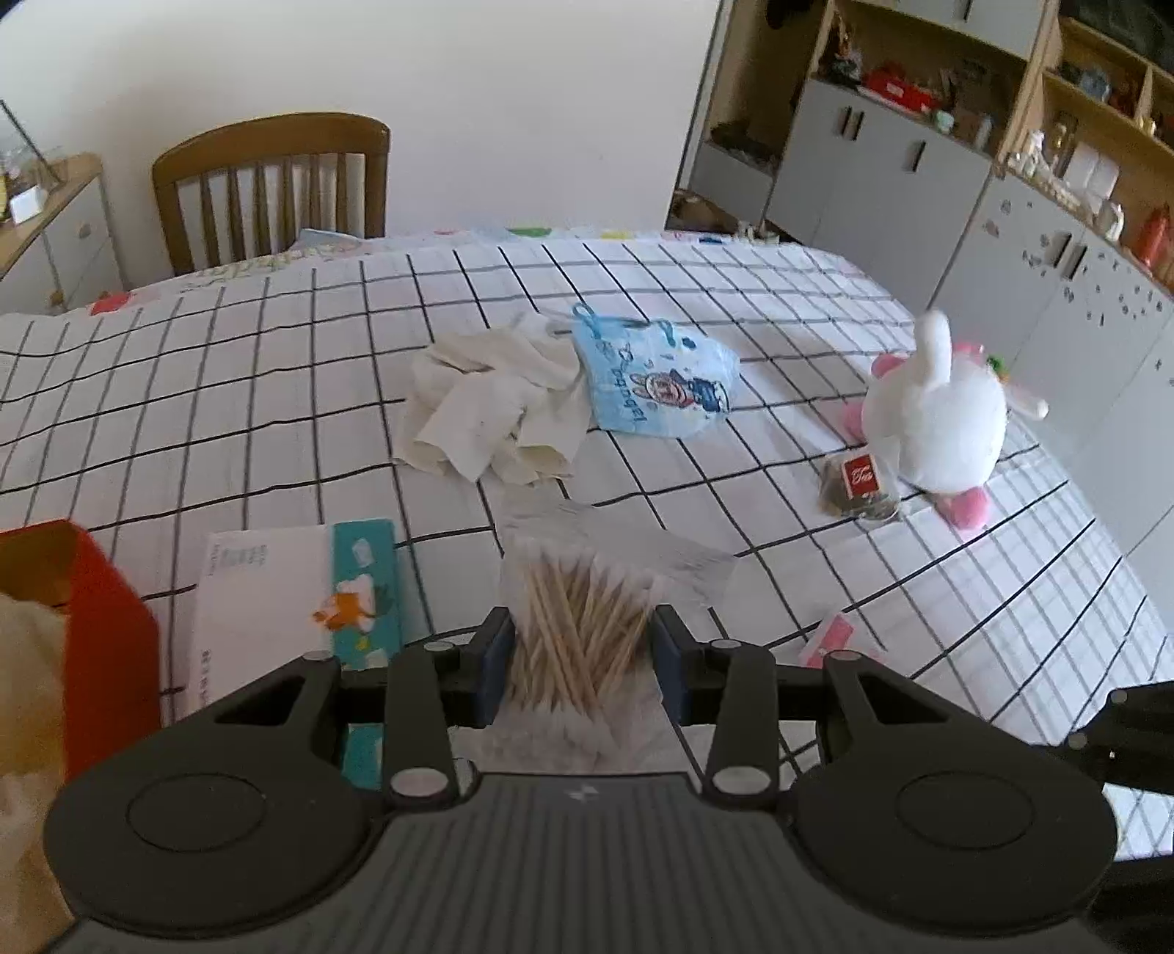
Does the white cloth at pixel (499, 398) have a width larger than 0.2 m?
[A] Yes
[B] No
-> B
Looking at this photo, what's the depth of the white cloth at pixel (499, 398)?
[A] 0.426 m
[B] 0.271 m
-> B
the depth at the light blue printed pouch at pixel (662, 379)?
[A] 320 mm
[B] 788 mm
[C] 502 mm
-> A
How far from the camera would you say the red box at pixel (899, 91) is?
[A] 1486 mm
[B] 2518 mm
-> A
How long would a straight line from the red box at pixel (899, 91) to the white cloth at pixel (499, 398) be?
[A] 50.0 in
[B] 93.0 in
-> B
